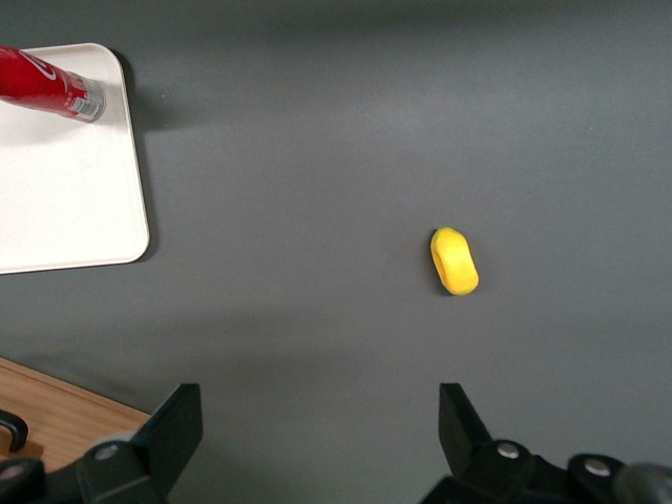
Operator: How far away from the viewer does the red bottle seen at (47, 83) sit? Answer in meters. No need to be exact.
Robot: 0.39 meters.
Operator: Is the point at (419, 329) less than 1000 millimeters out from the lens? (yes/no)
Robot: Yes.
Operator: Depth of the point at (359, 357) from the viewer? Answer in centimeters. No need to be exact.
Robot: 54 centimeters.
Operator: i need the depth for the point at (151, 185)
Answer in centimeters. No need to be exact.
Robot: 50 centimeters.
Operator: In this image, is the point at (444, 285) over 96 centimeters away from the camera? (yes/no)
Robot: No.
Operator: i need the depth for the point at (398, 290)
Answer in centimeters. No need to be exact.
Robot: 53 centimeters.
